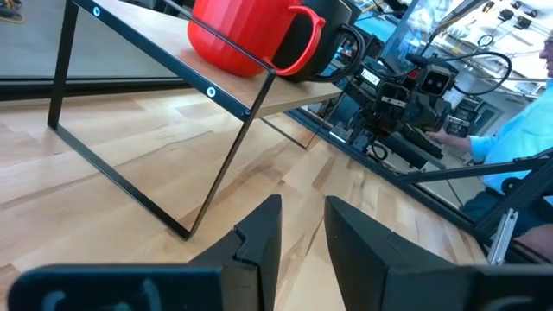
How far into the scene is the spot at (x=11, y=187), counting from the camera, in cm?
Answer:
21.2cm
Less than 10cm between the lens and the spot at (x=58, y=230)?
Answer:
no
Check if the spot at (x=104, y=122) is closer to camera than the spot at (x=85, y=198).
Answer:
no
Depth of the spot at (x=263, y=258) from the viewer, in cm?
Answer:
6.3cm
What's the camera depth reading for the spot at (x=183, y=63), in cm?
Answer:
22.6cm
